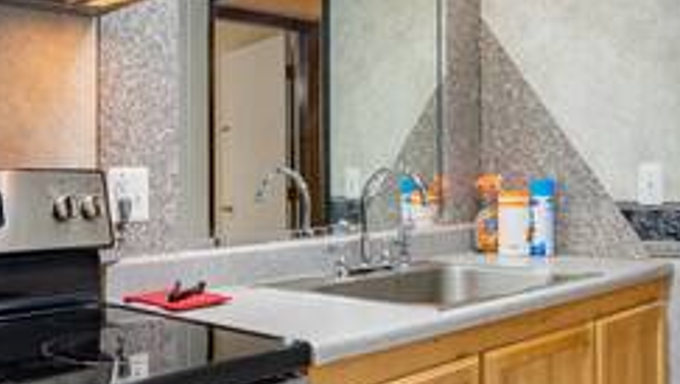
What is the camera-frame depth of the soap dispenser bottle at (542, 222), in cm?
280.3
